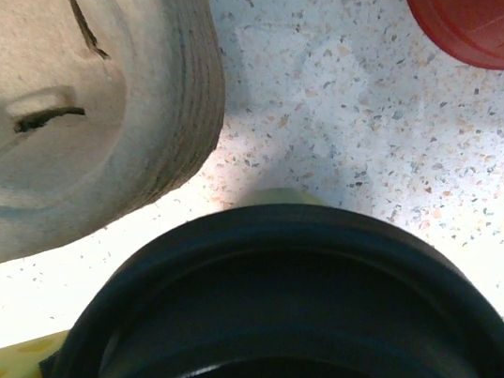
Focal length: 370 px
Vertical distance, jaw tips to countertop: 83 millimetres
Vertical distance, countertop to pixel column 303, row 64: 0 millimetres
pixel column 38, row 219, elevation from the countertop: 99 millimetres
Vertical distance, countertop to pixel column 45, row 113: 59 millimetres
